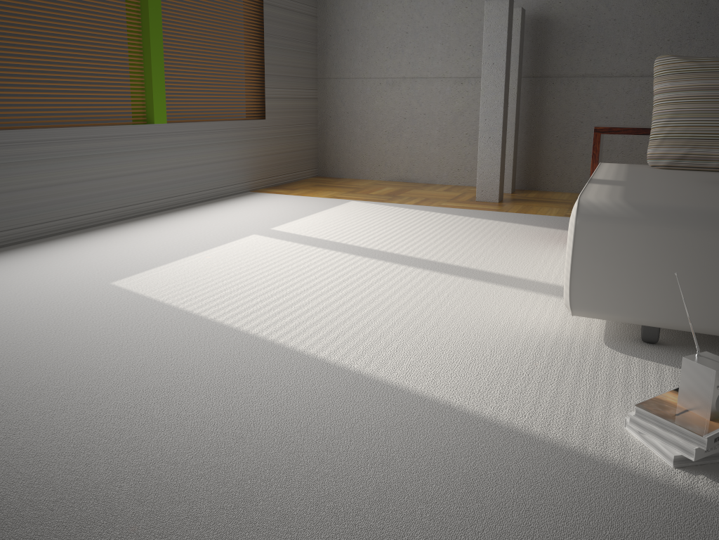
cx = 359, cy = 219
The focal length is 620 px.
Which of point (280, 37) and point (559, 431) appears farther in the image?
point (280, 37)

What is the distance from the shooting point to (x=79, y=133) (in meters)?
4.00

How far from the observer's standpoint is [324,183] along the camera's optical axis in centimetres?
651

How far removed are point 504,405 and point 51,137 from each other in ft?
10.6

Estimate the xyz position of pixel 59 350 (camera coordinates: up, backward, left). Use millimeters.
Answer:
(-446, -2127, 1028)

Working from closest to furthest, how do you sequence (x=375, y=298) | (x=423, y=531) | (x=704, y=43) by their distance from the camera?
(x=423, y=531), (x=375, y=298), (x=704, y=43)

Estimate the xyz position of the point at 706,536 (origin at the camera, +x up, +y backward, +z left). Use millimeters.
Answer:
(-633, -1243, -694)

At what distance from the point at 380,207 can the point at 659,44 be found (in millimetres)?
2904

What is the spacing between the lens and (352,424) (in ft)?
5.45

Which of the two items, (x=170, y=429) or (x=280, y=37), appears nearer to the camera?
(x=170, y=429)

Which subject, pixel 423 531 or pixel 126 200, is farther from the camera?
pixel 126 200

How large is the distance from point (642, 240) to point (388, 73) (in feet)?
15.6

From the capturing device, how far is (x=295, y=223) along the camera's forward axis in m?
4.37

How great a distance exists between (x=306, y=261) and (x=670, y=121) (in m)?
2.03

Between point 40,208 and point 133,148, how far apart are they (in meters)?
0.86

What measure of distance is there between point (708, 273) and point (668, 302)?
0.16 metres

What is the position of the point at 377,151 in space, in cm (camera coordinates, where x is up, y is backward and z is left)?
(75, -674, -19)

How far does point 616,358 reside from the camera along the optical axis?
2.10m

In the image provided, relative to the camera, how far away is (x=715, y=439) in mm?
1446

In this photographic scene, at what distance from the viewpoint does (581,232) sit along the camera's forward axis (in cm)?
218

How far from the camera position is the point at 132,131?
4.41 meters

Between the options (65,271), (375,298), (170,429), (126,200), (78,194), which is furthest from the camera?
(126,200)

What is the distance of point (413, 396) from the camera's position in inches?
71.6
